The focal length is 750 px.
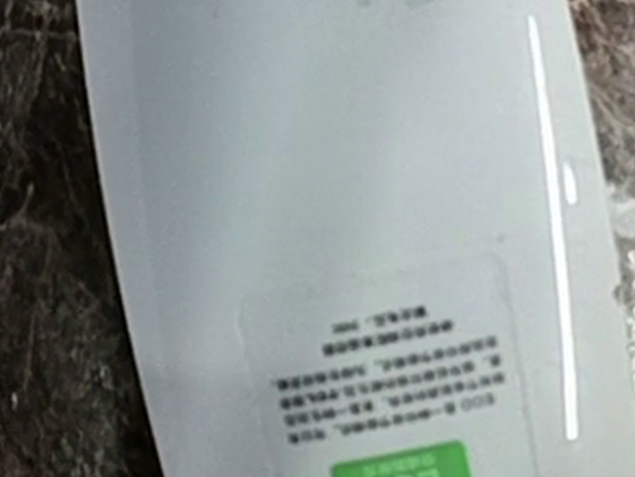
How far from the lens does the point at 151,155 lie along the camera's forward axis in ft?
0.260

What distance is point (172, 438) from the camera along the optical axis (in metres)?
0.082

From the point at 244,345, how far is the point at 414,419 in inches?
0.78

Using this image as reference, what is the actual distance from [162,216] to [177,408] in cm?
2.1

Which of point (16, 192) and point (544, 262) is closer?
point (544, 262)

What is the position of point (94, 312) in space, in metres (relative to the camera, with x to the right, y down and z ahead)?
(-0.031, 0.010, 0.100)

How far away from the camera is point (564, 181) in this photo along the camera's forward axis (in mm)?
75

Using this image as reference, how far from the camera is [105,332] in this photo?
100mm

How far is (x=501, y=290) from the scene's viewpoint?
7.7 cm

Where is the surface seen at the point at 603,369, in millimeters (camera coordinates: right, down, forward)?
(31, 15, 77)

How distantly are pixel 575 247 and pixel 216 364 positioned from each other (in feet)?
0.133

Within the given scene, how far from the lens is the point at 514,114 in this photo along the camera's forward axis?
7.5 cm

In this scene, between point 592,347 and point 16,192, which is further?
point 16,192

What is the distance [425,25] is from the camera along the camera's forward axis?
0.246 ft

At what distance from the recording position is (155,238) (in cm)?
8.0

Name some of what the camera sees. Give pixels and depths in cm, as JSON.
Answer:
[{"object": "white remote control", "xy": [357, 290], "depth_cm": 7.8}]

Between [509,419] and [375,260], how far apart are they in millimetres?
23

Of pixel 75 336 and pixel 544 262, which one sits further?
pixel 75 336
